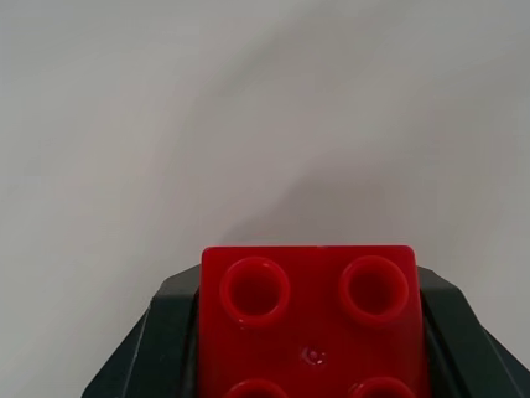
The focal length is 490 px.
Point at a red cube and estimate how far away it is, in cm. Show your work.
Location: (316, 387)
Edge pixels: (199, 364), (425, 362)
Apparent size = √((425 − 199)² + (364 − 362)²) = 226 px
True size ≈ 3.1 cm
Depth = focal length × true size ÷ apparent size = 490 × 3.1 ÷ 226 = 6.7 cm
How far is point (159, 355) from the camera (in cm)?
6.3
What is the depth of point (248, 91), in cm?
12.9
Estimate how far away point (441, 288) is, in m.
0.07
